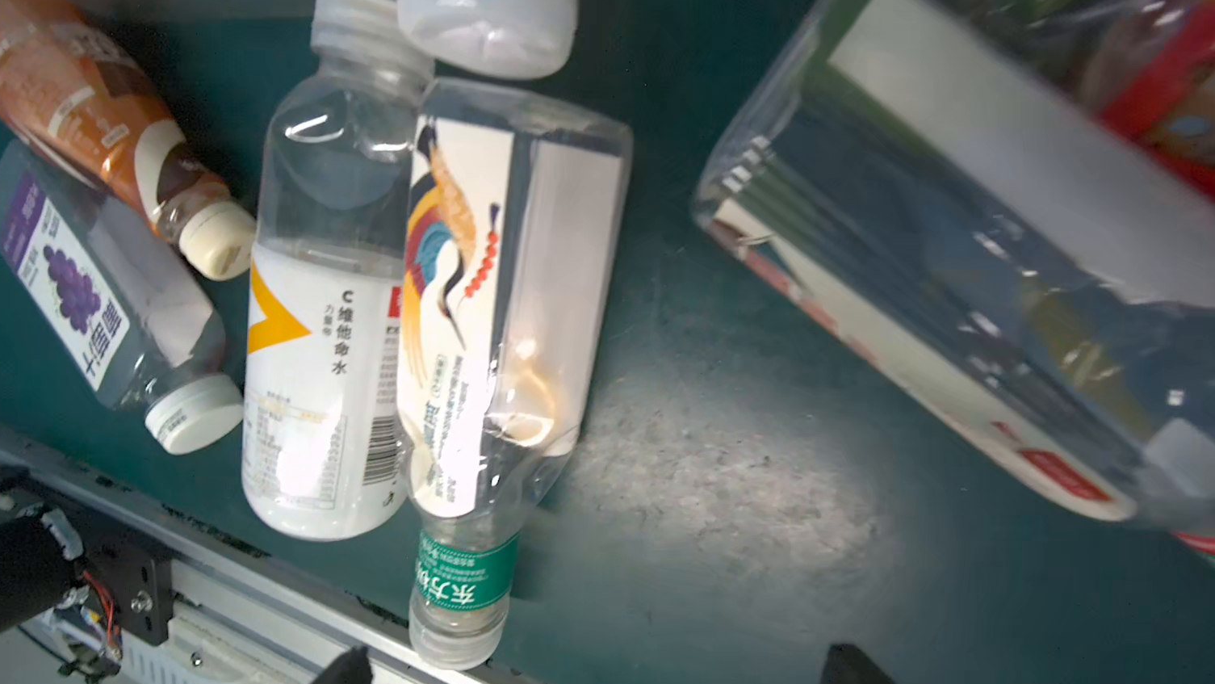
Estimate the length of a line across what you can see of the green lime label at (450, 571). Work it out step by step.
Real span ≈ 3.6 cm
Edge pixels: (417, 570), (512, 574)
Span in the image = sqrt((512 - 417)^2 + (574 - 570)^2) = 95 px
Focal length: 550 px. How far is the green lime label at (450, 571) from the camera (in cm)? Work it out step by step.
Depth = focal length * real span / span in the image = 550 * 3.6 / 95 = 20.8 cm
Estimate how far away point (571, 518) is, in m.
0.239
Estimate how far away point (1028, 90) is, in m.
0.114
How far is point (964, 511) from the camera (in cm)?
18.3
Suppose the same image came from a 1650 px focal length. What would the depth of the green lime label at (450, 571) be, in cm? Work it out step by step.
Depth = focal length * real span / span in the image = 1650 * 3.6 / 95 = 62.5 cm
